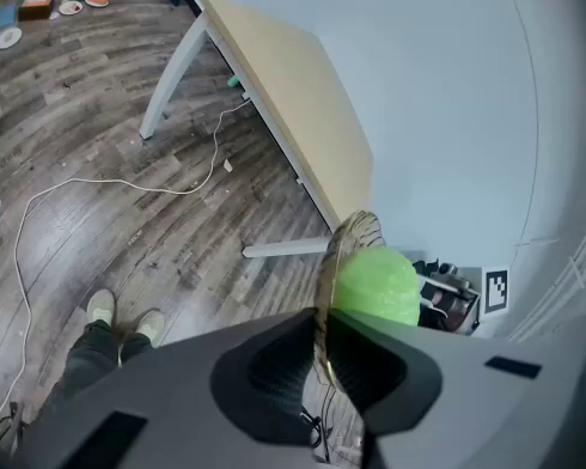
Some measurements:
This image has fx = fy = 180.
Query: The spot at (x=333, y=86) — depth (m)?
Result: 0.78 m
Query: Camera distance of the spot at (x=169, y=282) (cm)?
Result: 79 cm
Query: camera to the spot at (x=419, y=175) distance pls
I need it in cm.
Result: 119 cm
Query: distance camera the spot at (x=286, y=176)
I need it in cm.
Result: 149 cm
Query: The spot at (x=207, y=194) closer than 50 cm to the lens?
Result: no
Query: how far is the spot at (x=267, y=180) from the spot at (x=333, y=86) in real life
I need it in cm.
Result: 78 cm
